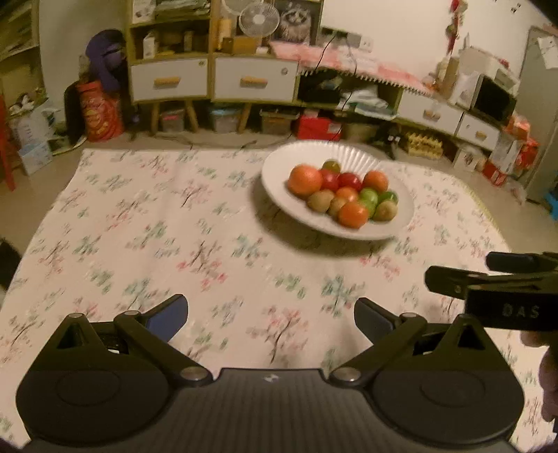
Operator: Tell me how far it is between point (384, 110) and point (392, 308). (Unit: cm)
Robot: 118.1
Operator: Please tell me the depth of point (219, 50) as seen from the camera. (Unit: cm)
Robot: 91.5
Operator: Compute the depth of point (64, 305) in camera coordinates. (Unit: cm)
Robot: 19.9
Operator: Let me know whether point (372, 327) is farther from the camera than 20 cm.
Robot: no
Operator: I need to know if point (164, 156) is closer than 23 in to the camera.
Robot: yes
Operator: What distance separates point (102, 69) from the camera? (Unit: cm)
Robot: 82.4
